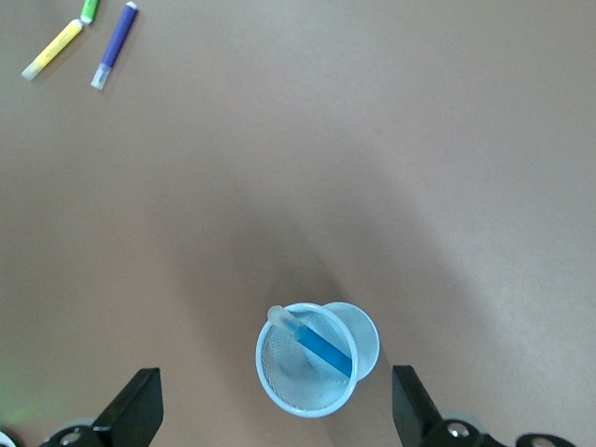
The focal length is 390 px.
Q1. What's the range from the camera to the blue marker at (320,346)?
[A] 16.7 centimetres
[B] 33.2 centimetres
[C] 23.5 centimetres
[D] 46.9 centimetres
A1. [B]

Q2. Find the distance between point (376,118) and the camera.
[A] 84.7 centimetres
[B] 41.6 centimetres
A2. [B]

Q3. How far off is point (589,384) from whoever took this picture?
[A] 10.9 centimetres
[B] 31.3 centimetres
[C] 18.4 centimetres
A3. [B]

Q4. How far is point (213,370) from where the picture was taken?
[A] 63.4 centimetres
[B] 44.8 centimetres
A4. [B]

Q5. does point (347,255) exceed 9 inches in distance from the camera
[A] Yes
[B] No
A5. [A]

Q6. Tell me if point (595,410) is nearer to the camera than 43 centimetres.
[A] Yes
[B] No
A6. [A]

